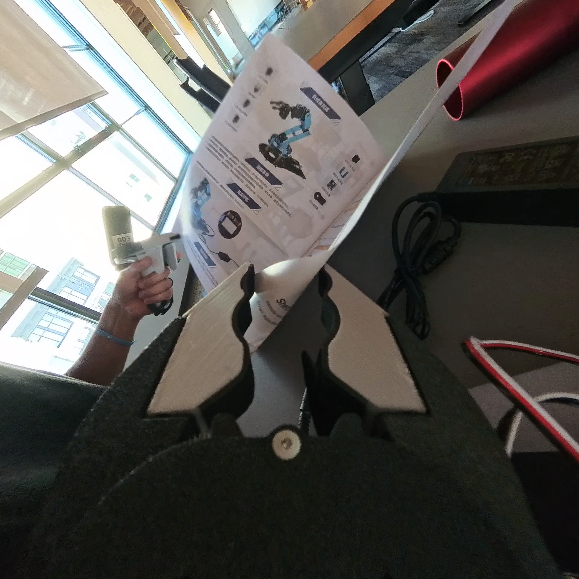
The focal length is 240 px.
distance the spot at pixel (400,21) and the red tube at (517,59)
(1) 44.2 centimetres
(2) 156.8 centimetres
(3) 295.3 centimetres
(4) 83.3 centimetres
(4)
Let me check the distance from the spot at pixel (475,118) to the spot at pixel (31,95).
(1) 766.1 centimetres
(2) 289.7 centimetres
(3) 471.1 centimetres
(4) 178.1 centimetres
(2)
Estimate how far from the lens the spot at pixel (400,21) is.
(1) 130.5 centimetres
(2) 225.8 centimetres
(3) 75.4 centimetres
(4) 43.6 centimetres
(3)
depth from camera for the red tube at (517,59)
(1) 31.1 centimetres
(2) 22.0 centimetres
(3) 15.5 centimetres
(4) 44.0 centimetres
(2)
Of the spot at pixel (31,95) and the spot at pixel (475,118), which lies nearer to the camera?
(1) the spot at pixel (475,118)
(2) the spot at pixel (31,95)
(1)
What's the depth to the spot at pixel (93,413)?
(1) 26.6 centimetres
(2) 55.5 centimetres
(3) 12.8 centimetres
(4) 6.1 centimetres
(4)
How far does the spot at pixel (550,14) lie from the point of view of this shot?
(1) 20.4 centimetres
(2) 76.4 centimetres
(3) 39.4 centimetres
(4) 10.5 centimetres
(1)
From this vantage point, how far off is the spot at pixel (360,294)?
(1) 1.0 centimetres
(2) 10.5 centimetres
(3) 2.2 centimetres
(4) 4.8 centimetres
(2)
